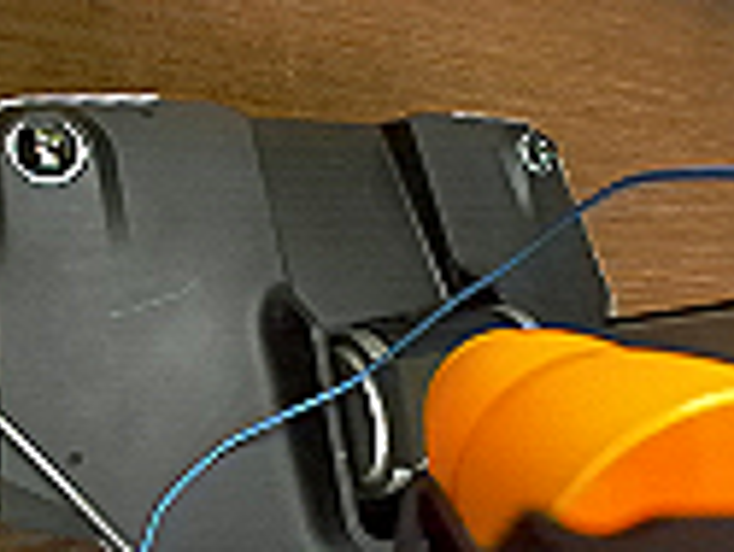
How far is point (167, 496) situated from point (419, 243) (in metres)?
0.353

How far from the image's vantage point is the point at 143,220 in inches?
17.06

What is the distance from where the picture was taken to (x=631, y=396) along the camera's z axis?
4.77 inches

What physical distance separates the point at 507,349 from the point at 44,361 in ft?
1.106

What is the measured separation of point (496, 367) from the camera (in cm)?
16.4

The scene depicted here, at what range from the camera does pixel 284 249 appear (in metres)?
0.514

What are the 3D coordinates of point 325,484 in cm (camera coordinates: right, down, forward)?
(-3.1, 15.6, 39.9)

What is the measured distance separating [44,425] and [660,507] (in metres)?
0.362

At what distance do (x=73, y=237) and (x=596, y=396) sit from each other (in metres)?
0.399

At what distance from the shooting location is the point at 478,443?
5.66 inches

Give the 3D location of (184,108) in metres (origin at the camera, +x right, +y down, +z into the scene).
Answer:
(-0.166, -0.153, 0.483)

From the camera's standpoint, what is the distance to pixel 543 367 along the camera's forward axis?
5.89 inches

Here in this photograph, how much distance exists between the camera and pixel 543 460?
0.402ft

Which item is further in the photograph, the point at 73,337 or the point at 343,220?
the point at 343,220

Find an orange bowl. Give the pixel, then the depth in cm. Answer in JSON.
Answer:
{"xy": [631, 425], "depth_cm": 11.3}

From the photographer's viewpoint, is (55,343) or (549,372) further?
(55,343)

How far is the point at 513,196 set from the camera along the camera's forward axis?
0.642 m

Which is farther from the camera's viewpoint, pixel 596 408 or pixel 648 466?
pixel 648 466
